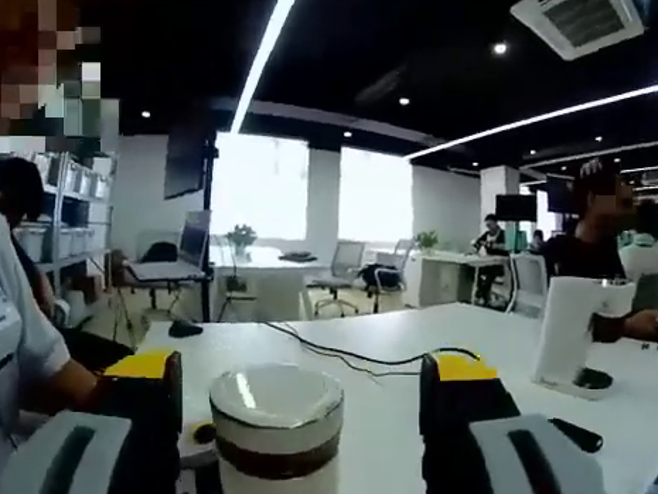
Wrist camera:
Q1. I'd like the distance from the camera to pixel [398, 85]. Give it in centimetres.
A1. Somewhere near 347.0 cm.

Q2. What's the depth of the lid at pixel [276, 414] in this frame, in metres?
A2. About 0.104 m from the camera.

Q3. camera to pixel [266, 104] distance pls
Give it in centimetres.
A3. Approximately 395.9 cm.

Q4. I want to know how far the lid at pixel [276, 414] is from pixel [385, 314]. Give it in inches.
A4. About 39.1 in.

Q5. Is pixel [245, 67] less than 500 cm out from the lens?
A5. yes

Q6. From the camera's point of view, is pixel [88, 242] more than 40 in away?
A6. yes

